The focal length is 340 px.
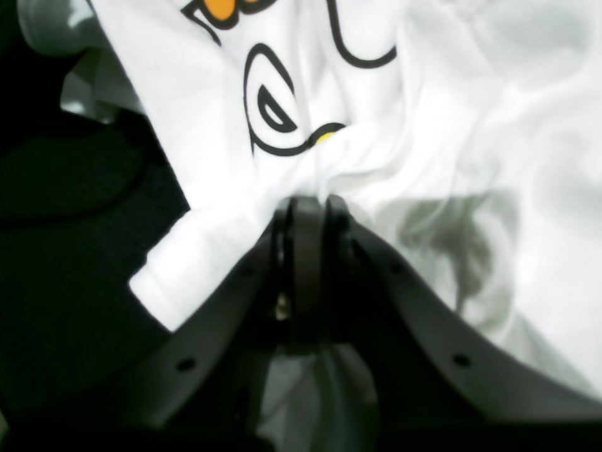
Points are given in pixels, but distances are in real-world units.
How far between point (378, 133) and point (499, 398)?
0.09 metres

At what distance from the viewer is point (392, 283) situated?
3.00 inches

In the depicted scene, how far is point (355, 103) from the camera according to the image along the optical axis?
0.401ft

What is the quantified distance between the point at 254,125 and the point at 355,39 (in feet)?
0.16

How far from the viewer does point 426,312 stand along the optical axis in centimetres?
6.7

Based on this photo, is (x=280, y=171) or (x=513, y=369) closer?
(x=513, y=369)

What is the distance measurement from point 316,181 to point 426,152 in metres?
0.04

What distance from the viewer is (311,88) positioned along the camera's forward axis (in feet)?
0.41

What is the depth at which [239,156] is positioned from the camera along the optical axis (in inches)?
4.98

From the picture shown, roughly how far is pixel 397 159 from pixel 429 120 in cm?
1.8

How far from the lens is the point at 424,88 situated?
118 mm

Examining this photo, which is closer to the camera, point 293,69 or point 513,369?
point 513,369

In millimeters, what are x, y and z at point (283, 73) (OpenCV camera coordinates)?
(-6, -55, 126)

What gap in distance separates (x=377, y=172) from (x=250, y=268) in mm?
57

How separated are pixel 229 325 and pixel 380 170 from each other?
0.07 m

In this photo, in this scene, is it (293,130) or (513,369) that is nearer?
(513,369)

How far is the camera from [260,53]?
126 millimetres

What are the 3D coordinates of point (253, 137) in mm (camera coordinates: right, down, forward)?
(-17, -32, 126)

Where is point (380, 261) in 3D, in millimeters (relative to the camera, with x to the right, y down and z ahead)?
(20, 9, 84)

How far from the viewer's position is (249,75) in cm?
12.6

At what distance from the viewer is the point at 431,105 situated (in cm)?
11.8
